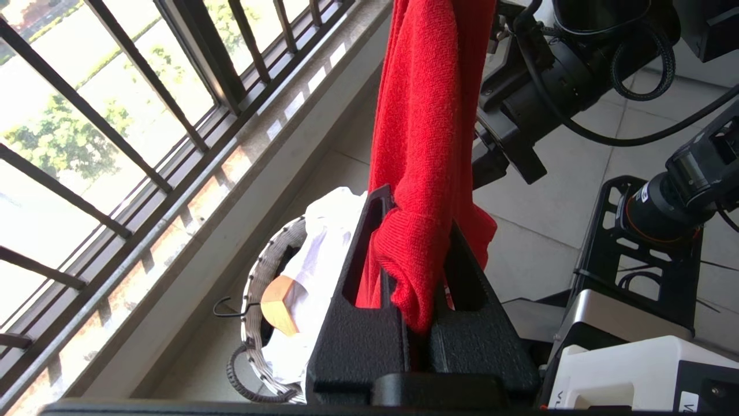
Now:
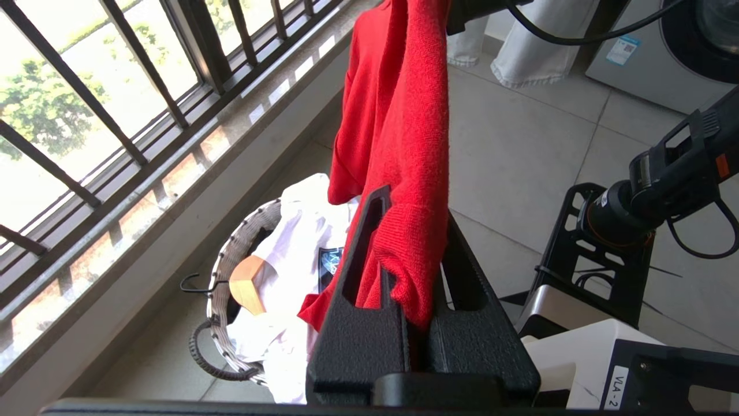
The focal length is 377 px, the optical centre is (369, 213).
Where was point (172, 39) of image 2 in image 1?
[186, 61]
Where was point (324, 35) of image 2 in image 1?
[334, 44]
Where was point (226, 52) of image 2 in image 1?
[239, 72]
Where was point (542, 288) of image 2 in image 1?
[584, 292]
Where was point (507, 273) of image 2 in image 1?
[541, 271]
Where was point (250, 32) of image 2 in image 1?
[261, 50]
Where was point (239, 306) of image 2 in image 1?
[272, 328]
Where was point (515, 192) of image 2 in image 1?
[543, 185]
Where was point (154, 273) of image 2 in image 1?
[187, 296]
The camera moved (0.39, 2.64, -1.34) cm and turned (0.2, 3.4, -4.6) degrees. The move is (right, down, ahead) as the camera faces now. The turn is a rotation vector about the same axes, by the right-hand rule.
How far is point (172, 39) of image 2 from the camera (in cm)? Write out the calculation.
Match in image 1: (186, 61)
Lens distortion: small
Corrected for the turn = (186, 61) rotated by (-0.2, -3.4, 4.6) degrees = (171, 42)
Parallax in y = 42 - 39 = 3 px, too small to triangulate
Depth by eye: about 86.0 cm
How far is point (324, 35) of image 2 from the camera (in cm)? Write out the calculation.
Match in image 1: (334, 44)
Lens distortion: small
Corrected for the turn = (334, 44) rotated by (-0.2, -3.4, 4.6) degrees = (325, 41)
Parallax in y = 41 - 35 = 6 px, too small to triangulate
Depth by eye: about 117.7 cm
